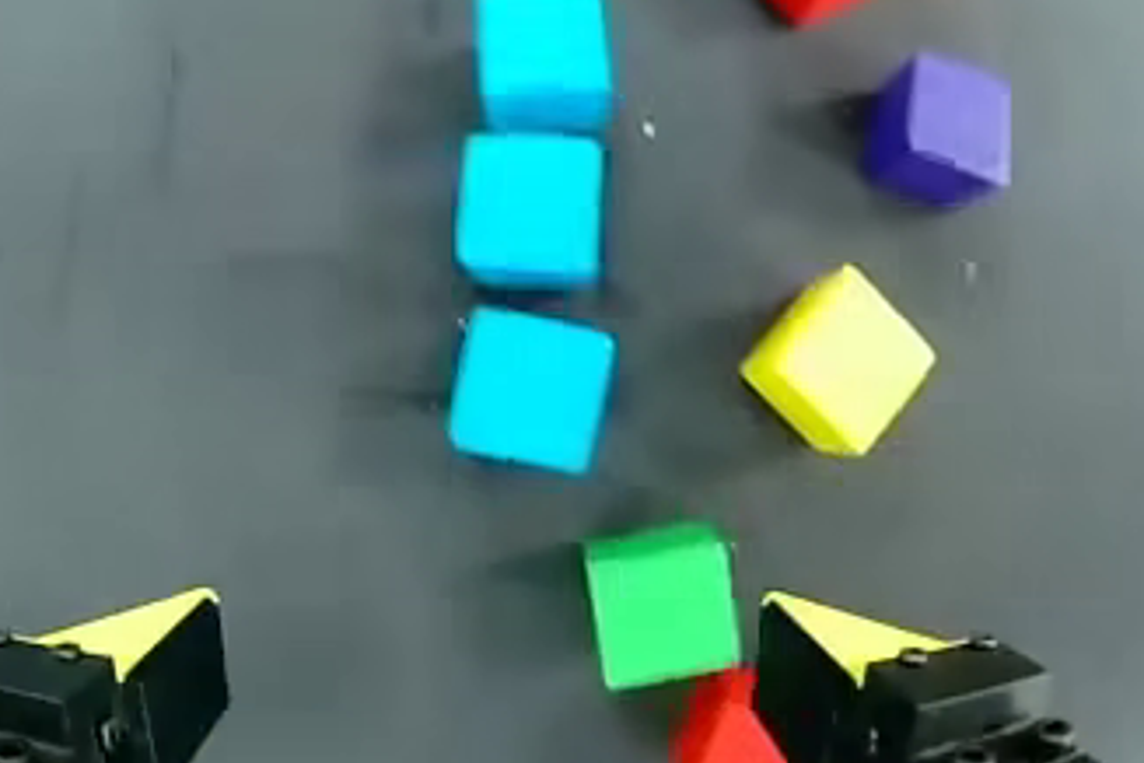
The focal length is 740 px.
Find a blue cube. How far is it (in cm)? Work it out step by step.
Location: (533, 372)
Edge pixels: (460, 376), (604, 405)
Size in the image = sqrt((604 - 460)**2 + (405 - 376)**2) = 147 px
Actual size ~ 3.1 cm
Depth = focal length * actual size / size in the image = 740 * 3.1 / 147 = 15.6 cm
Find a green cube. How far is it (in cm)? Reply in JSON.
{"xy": [666, 617], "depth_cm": 14.9}
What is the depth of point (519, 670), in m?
0.179
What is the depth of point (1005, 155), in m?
0.148
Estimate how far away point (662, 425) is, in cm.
18.1
